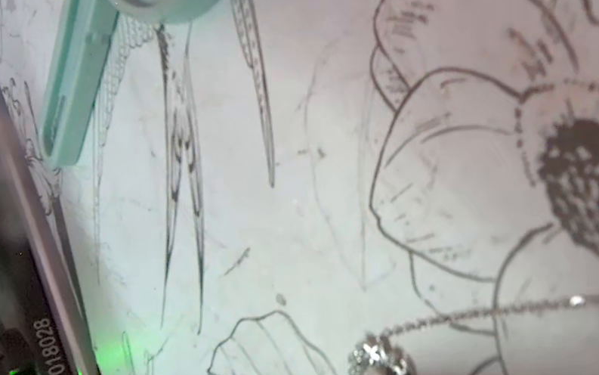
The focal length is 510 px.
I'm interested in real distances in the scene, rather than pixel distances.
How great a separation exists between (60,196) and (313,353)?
0.152 meters

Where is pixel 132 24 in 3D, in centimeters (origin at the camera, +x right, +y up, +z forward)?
(-5.0, 4.8, 16.5)

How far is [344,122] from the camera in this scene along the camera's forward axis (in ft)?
0.333

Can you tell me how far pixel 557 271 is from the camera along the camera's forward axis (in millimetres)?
72

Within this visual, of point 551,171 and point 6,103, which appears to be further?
point 6,103

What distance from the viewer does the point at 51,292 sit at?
238mm

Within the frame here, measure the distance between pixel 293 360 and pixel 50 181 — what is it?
15.5cm

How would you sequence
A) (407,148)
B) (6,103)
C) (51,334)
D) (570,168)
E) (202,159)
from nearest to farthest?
(570,168), (407,148), (202,159), (51,334), (6,103)

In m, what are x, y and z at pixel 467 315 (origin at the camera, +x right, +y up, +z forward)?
(0.029, -0.020, 0.085)

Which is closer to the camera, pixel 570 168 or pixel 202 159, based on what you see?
pixel 570 168

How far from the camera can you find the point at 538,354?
7.6 cm

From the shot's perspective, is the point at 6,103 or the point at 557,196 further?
the point at 6,103

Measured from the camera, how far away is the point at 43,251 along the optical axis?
245 mm

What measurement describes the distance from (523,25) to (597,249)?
3.2 cm

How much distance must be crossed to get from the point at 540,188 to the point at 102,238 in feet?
0.543

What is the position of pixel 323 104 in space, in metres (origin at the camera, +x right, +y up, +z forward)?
(0.006, 0.016, 0.106)

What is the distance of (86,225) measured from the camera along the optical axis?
0.209 m

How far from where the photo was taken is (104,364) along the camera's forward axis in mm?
209

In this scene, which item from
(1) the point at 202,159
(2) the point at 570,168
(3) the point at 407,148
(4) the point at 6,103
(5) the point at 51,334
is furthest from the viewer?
(4) the point at 6,103

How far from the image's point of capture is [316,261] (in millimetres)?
112

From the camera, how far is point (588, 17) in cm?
6.4

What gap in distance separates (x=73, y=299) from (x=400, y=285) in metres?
0.175

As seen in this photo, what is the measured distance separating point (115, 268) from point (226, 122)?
0.085 meters
